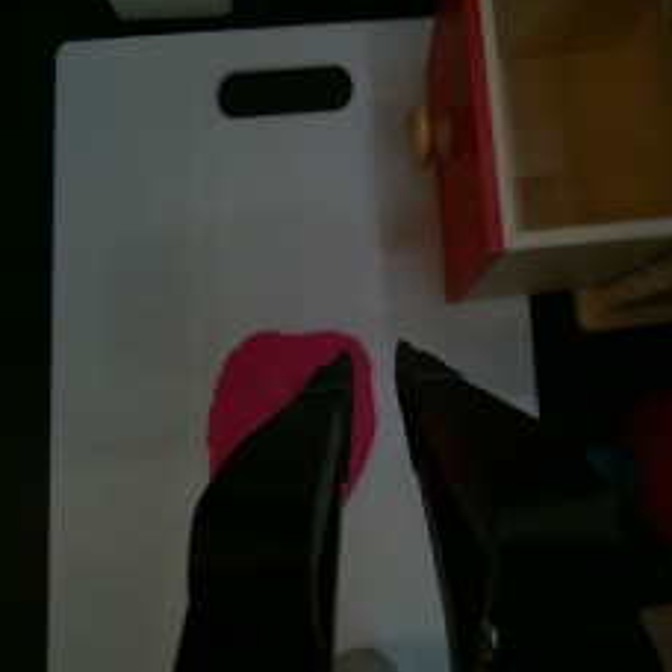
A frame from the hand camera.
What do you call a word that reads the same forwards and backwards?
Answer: A word that reads the same in both directions is called a palindrome.
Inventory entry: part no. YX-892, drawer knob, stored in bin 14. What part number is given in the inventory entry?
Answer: The part number given is YX-892.
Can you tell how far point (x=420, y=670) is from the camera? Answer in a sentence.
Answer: It's roughly 0.251m from the lens.
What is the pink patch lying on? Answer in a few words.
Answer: A white cutting board
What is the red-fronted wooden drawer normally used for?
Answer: It is normally used for storing small things.
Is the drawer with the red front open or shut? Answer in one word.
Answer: Open
